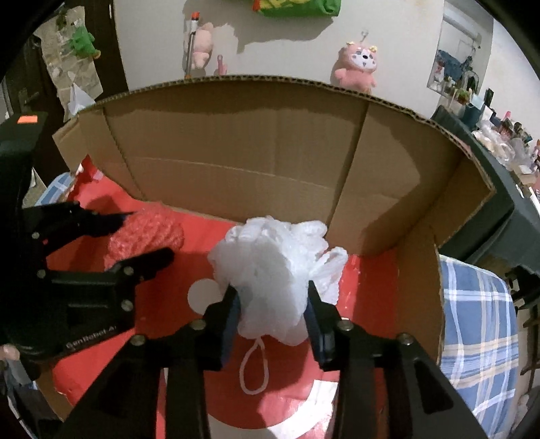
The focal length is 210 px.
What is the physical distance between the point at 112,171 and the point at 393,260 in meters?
0.320

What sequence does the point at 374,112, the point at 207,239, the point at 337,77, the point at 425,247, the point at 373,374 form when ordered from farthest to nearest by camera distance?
1. the point at 337,77
2. the point at 207,239
3. the point at 425,247
4. the point at 374,112
5. the point at 373,374

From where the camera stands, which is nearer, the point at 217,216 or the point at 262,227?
the point at 262,227

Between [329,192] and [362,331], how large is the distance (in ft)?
0.325

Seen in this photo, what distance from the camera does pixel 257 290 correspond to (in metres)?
0.109

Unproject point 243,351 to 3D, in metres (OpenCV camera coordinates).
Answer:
(-0.021, 0.091, 0.143)

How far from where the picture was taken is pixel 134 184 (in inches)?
7.95

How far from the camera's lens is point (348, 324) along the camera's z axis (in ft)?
0.258

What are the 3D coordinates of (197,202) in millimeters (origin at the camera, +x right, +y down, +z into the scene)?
(-74, -33, 199)

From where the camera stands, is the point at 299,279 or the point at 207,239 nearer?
the point at 299,279

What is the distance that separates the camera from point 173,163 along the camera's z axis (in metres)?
0.161

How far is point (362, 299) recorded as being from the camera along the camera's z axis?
16.3cm

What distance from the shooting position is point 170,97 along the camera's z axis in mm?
106

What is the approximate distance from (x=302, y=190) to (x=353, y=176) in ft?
0.131

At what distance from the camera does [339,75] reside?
2.030ft

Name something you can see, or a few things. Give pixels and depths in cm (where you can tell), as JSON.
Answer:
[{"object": "blue checked cloth", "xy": [479, 321]}, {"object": "box", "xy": [236, 162], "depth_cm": 14.5}, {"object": "puff", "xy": [270, 270], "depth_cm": 10.9}, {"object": "pink plush", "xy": [358, 64]}]

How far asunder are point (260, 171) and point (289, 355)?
0.467 ft

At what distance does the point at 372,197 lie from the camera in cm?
13.1
